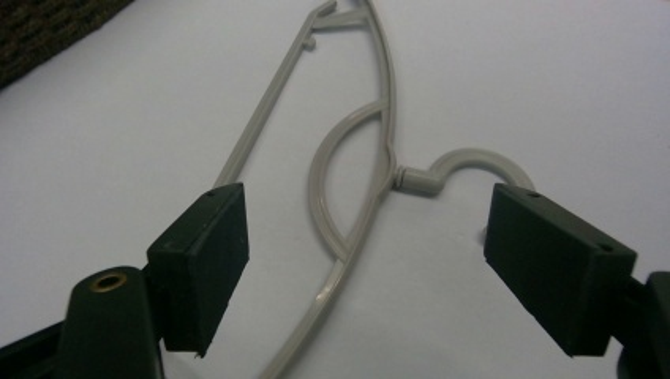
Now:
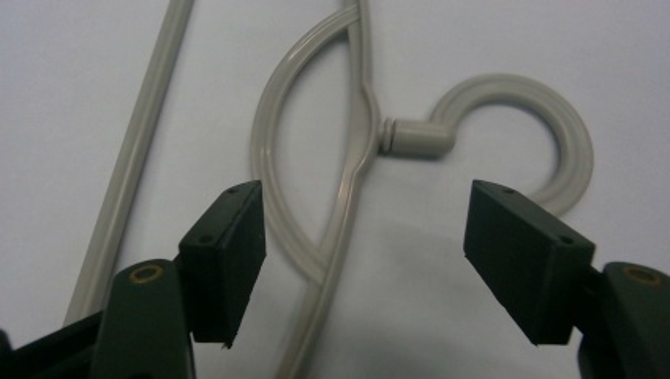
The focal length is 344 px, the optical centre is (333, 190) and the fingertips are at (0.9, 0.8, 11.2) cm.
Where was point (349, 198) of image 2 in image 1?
[369, 209]
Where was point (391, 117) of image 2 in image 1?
[403, 165]
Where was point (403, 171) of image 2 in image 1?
[408, 201]
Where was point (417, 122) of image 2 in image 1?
[421, 170]
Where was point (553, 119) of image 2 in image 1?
[513, 180]
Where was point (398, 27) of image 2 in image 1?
[414, 115]
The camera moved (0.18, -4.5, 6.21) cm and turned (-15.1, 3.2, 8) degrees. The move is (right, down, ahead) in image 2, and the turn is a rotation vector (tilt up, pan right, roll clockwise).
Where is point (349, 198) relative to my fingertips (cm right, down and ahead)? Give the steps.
Same point in image 1: (369, 209)
Lens distortion: small
Corrected for the turn = (369, 209) rotated by (15.1, -3.2, -8) degrees = (346, 114)
Parallax in y = 114 - 198 = -84 px
Pixels from centre = 114 - 190 = -76 px
Depth = (focal length × move down - pixels from centre × move ahead) / parallax = (344 × (-4.5) - (-76) × 6.21) / (-84) = (-1548 - (-471.96)) / (-84) = -1076.04 / (-84) = 12.8 cm
Right of the camera = (x - centre x) × depth / focal length = (349 - 333) × 12.8 / 344 = 0.6 cm
Down from the camera = (y - centre y) × depth / focal length = (198 - 190) × 12.8 / 344 = 0.3 cm
Offset = (right, down, depth) - fingertips = (0.6, 0.3, 12.8) - (0.9, 0.8, 11.2) = (-0.3, -0.5, 1.6) cm
Between the fingers? no
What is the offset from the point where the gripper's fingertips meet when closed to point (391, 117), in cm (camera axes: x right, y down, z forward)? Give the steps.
Same point in image 1: (403, 165)
Lens distortion: small
Corrected for the turn = (403, 165) rotated by (15.1, -3.2, -8) degrees = (376, 62)
Parallax in y = 62 - 117 = -55 px
Pixels from centre = 62 - 190 = -128 px
Depth = (focal length × move down - pixels from centre × move ahead) / parallax = (344 × (-4.5) - (-128) × 6.21) / (-55) = (-1548 - (-794.88)) / (-55) = -753.12 / (-55) = 13.7 cm
Right of the camera = (x - centre x) × depth / focal length = (391 - 333) × 13.7 / 344 = 2.3 cm
Down from the camera = (y - centre y) × depth / focal length = (117 - 190) × 13.7 / 344 = -2.9 cm
Offset = (right, down, depth) - fingertips = (2.3, -2.9, 13.7) - (0.9, 0.8, 11.2) = (1.4, -3.7, 2.5) cm
Between the fingers? no
